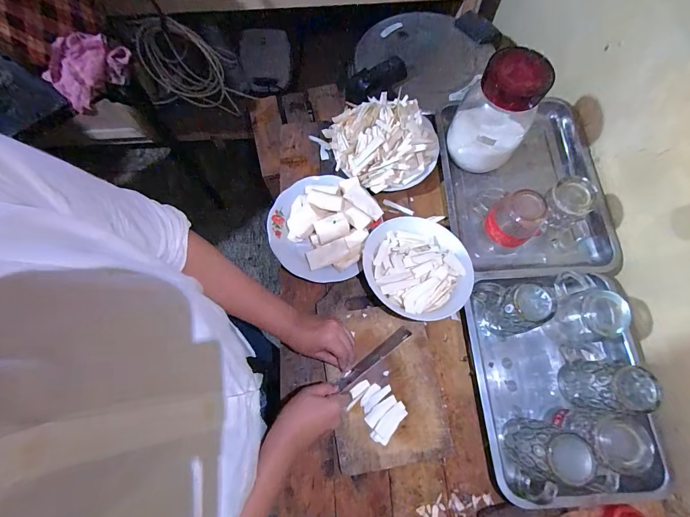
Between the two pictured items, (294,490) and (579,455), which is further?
(294,490)

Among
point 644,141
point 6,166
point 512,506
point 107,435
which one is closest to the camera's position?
point 107,435

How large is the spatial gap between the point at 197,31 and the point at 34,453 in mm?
1379

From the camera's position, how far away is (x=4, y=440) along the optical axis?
0.152m

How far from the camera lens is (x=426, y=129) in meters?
0.662

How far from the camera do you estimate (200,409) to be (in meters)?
0.241

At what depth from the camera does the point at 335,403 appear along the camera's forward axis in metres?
0.485

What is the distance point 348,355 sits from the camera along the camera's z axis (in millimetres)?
522

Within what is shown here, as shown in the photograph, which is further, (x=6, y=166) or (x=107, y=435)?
(x=6, y=166)

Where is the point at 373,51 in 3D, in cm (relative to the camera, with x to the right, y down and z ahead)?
(8.1, -59.2, 97.5)

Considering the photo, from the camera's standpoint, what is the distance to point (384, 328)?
0.589 m

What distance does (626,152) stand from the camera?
598 mm

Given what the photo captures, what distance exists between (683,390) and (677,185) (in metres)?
0.304

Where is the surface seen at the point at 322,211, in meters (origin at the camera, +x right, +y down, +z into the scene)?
(-0.041, -0.085, 0.616)

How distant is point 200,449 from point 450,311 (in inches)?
16.22

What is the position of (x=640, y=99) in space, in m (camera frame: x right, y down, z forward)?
(0.491, -0.265, 0.567)

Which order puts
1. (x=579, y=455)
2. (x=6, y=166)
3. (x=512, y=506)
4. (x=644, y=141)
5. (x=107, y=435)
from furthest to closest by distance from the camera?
(x=644, y=141)
(x=512, y=506)
(x=579, y=455)
(x=6, y=166)
(x=107, y=435)

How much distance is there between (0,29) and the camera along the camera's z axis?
79.2 centimetres

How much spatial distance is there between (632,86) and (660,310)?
37.8 centimetres

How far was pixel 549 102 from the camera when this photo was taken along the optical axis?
0.724 m

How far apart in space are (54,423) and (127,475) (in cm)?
5.0

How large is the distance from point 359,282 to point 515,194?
0.300 meters

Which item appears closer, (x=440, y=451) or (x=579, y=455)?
(x=579, y=455)
